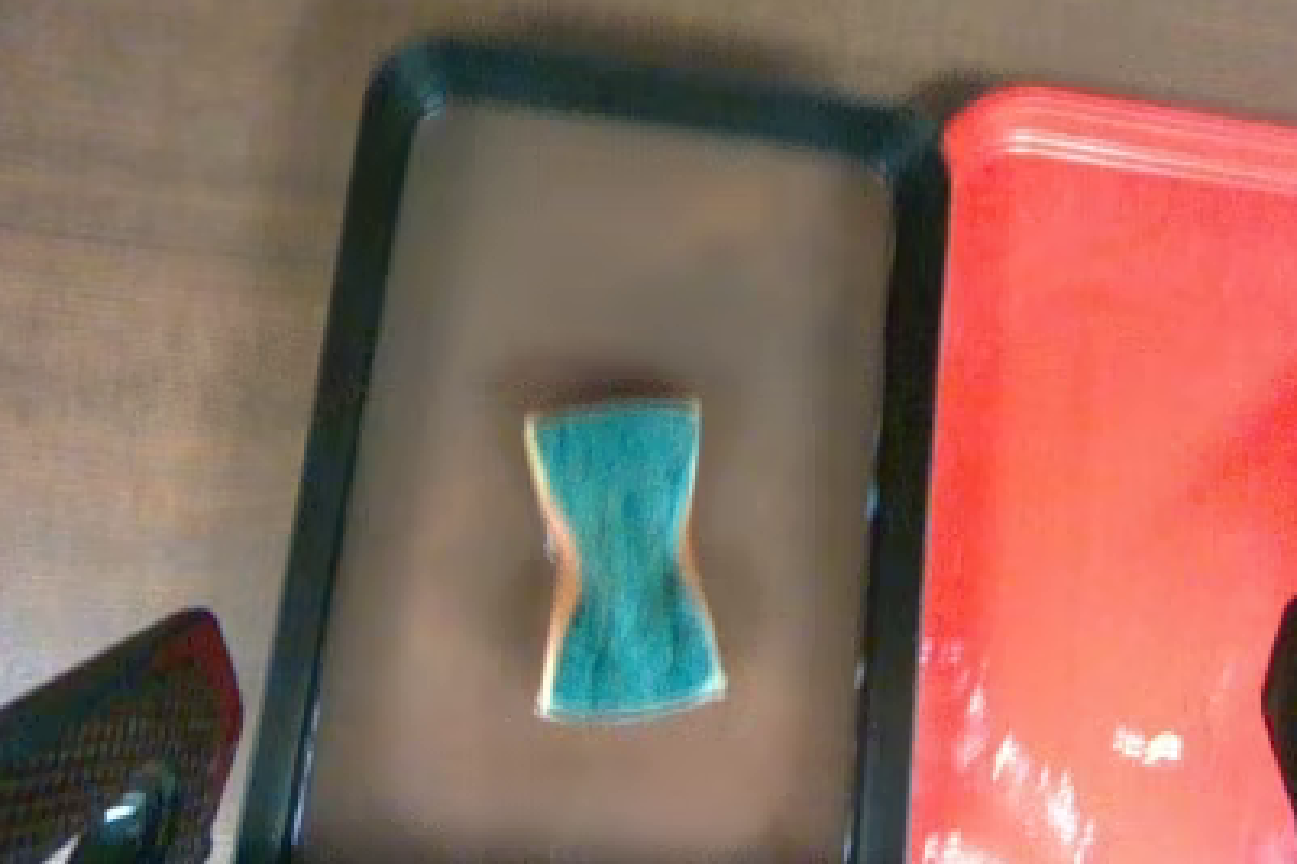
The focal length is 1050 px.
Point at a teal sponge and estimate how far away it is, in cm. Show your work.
Pixel: (622, 564)
Edge pixels: (605, 403), (634, 719)
Span in pixels = sqrt((634 - 605)^2 + (719 - 403)^2) = 317 px
Real span: about 9.5 cm
Distance = focal length * real span / span in pixels = 1050 * 9.5 / 317 = 31.5 cm
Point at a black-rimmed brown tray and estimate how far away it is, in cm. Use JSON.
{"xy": [370, 354], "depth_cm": 34.2}
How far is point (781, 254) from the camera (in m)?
0.375
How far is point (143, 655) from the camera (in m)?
0.083
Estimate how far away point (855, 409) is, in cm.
36.9
